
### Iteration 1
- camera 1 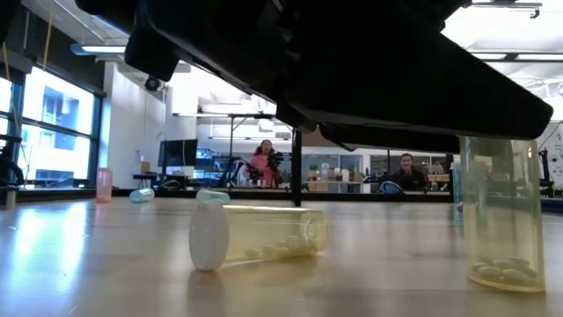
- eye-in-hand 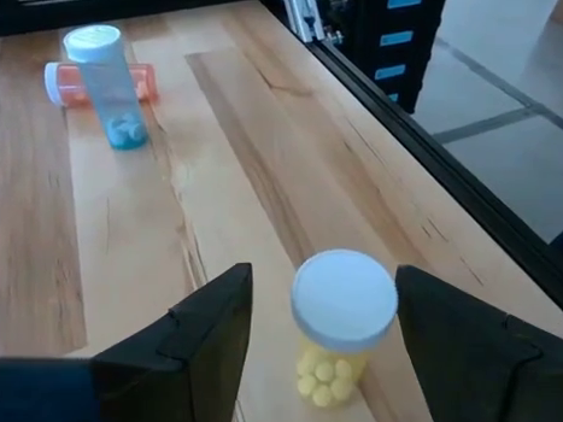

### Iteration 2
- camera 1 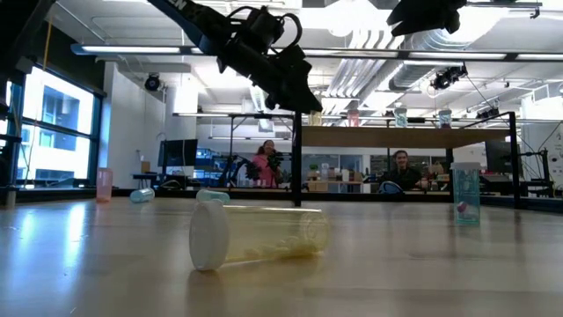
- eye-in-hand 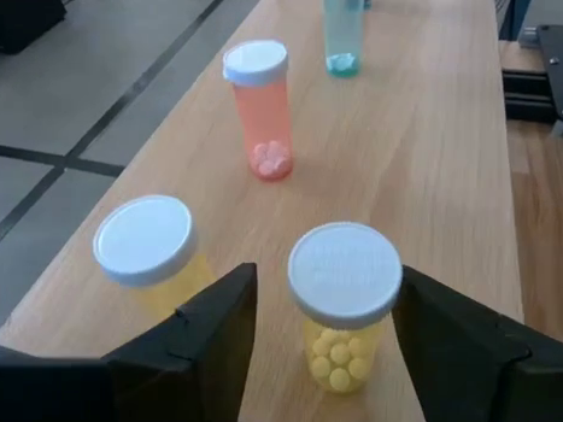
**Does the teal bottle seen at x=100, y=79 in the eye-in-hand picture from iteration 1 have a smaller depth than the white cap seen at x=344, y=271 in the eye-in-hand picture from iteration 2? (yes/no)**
no

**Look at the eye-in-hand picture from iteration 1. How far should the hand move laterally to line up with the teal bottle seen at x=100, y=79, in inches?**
left by 4.3

